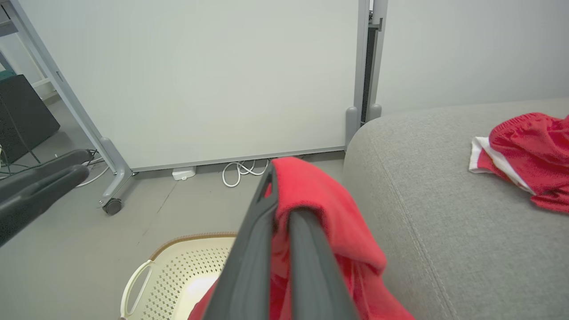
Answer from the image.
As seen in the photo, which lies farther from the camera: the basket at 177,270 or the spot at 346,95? The spot at 346,95.
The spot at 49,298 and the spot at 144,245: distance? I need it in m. 0.286 m.
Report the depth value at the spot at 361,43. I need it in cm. 62.8 cm.
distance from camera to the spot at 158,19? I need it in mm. 593 mm.
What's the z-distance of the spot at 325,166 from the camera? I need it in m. 0.882 m.
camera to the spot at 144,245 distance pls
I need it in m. 0.692 m.
